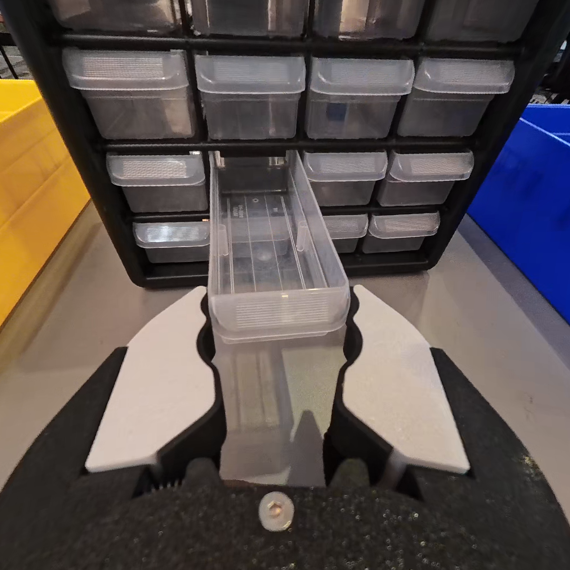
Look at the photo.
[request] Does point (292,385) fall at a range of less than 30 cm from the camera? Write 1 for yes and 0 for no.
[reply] 1
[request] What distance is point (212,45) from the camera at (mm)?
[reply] ~152 mm
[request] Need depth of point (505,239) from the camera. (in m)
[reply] ~0.301 m
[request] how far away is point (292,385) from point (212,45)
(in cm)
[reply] ~19.1 cm
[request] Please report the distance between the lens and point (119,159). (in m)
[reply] ~0.178 m
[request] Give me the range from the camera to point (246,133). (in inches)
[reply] ~7.2 in
